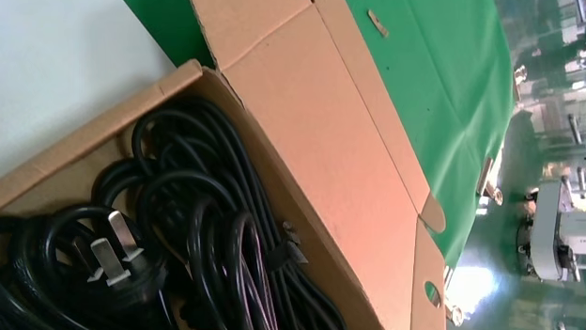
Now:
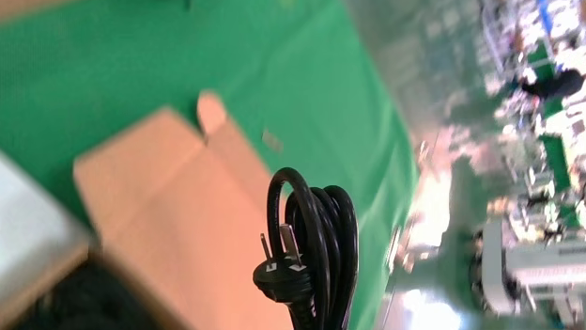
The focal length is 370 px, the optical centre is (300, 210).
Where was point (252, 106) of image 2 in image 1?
out of view
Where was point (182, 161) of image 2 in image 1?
[292, 10]
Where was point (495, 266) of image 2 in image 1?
[547, 230]
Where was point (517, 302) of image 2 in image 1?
[565, 269]
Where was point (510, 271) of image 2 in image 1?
[563, 236]
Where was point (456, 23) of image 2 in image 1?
out of view
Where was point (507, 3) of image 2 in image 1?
out of view
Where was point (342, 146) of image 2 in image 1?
[445, 48]
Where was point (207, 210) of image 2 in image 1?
[317, 77]
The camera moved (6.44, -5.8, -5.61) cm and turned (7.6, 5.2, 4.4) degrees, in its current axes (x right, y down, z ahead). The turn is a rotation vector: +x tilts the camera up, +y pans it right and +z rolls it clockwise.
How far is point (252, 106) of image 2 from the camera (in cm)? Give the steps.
Match in image 1: out of view, so can't triangulate
Depth by eye ≈ 43.3 cm
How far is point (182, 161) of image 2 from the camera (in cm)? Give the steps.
Match in image 1: (292, 10)
Lens distortion: small
Without the rotation = (292, 10) rotated by (-7.6, -5.2, -4.4) degrees = (247, 71)
Parallax in y = 71 - 161 = -90 px
Pixels from centre = 71 - 210 = -139 px
Depth = (focal length · move down - pixels from centre · move ahead) / parallax = (370 · (-5.8) - (-139) · (-5.61)) / (-90) = (-2146 - 779.79) / (-90) = -2925.79 / (-90) = 32.5 cm
